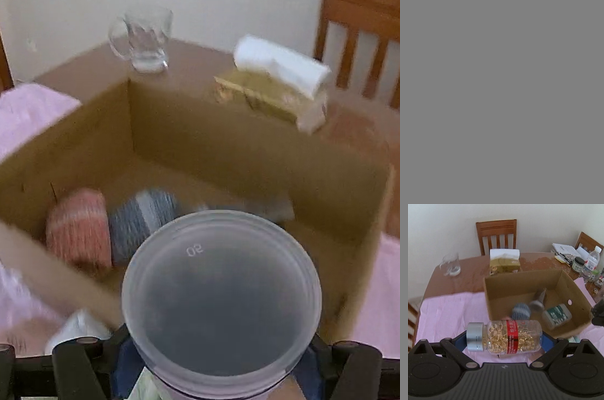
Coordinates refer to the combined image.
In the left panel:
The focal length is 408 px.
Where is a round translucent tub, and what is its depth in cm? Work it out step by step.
Position in the image: (221, 293)
Edges: (133, 256), (296, 364)
Apparent size = √((296 − 133)² + (364 − 256)²) = 196 px
Actual size ≈ 5.3 cm
Depth = focal length × actual size ÷ apparent size = 408 × 5.3 ÷ 196 = 11.0 cm
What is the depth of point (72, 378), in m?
0.08
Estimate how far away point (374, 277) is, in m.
0.37
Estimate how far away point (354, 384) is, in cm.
7.6
